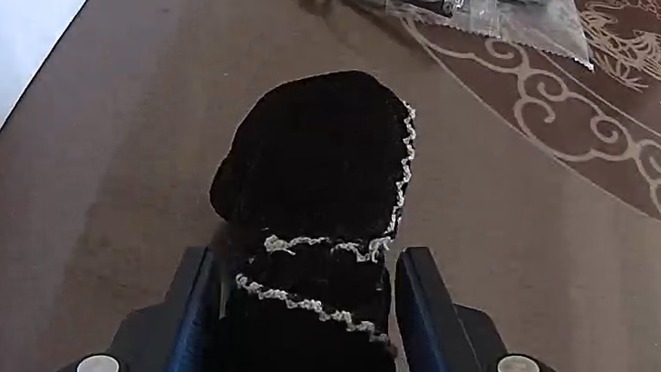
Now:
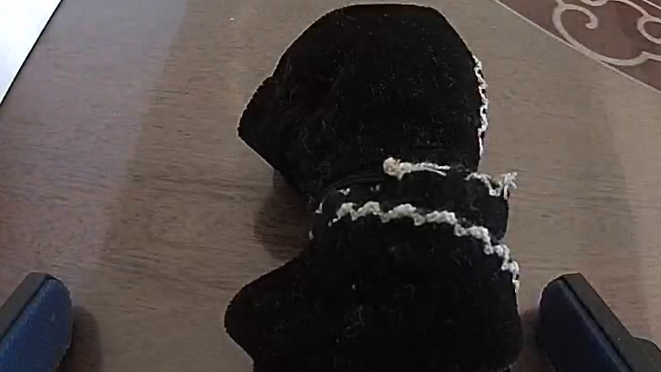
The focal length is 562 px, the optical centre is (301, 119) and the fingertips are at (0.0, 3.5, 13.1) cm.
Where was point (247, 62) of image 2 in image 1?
[225, 118]
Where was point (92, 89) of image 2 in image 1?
[84, 126]
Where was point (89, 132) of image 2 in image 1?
[77, 169]
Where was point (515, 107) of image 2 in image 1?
[465, 194]
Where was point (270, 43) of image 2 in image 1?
[252, 102]
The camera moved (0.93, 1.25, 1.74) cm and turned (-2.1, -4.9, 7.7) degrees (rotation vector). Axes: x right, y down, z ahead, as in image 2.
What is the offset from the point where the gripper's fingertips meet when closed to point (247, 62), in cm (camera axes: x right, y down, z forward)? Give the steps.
Same point in image 1: (225, 118)
Lens distortion: small
Without the rotation = (225, 118) rotated by (2.1, 4.9, -7.7) degrees = (273, 104)
Shift in y = 104 - 62 = 42 px
Pixels from centre = 104 - 119 = -15 px
Depth = (focal length * move down - pixels from centre * move ahead) / shift = (562 * 1.25 - (-15) * 1.74) / 42 = (702.5 - (-26.1)) / 42 = 728.6 / 42 = 17.3 cm
Right of the camera = (x - centre x) * depth / focal length = (247 - 301) * 17.3 / 562 = -1.7 cm
Down from the camera = (y - centre y) * depth / focal length = (62 - 119) * 17.3 / 562 = -1.8 cm
Offset = (right, down, depth) - fingertips = (-1.7, -1.8, 17.3) - (0.0, 3.5, 13.1) = (-1.7, -5.3, 4.2) cm
Between the fingers? no
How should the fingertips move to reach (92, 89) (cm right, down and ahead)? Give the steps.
Same point in image 1: (84, 126)
Lens distortion: small
Without the rotation = (84, 126) rotated by (2.1, 4.9, -7.7) degrees = (139, 131)
Shift in x = 139 - 92 = 47 px
Pixels from centre = 139 - 301 = -162 px
Depth = (focal length * move right - pixels from centre * move ahead) / shift = (562 * 0.93 - (-162) * 1.74) / 47 = (522.66 - (-281.88)) / 47 = 804.54 / 47 = 17.1 cm
Right of the camera ~ -6.7 cm
Down from the camera ~ -1.0 cm
Offset = (right, down, depth) - fingertips = (-6.7, -1.0, 17.1) - (0.0, 3.5, 13.1) = (-6.7, -4.5, 4.0) cm
Between the fingers? no
